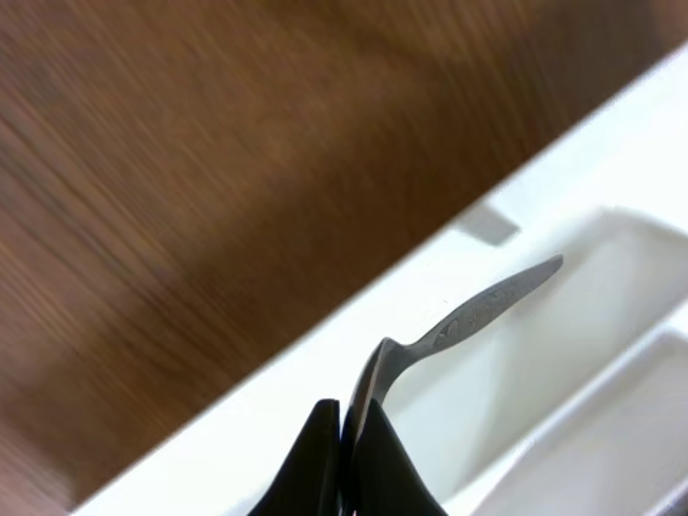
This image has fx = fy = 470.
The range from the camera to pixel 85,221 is 169 mm.
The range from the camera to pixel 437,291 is 158 mm.
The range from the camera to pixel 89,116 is 163 mm.
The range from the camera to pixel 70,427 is 181 mm.
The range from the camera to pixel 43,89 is 158 mm.
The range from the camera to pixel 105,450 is 186 mm.
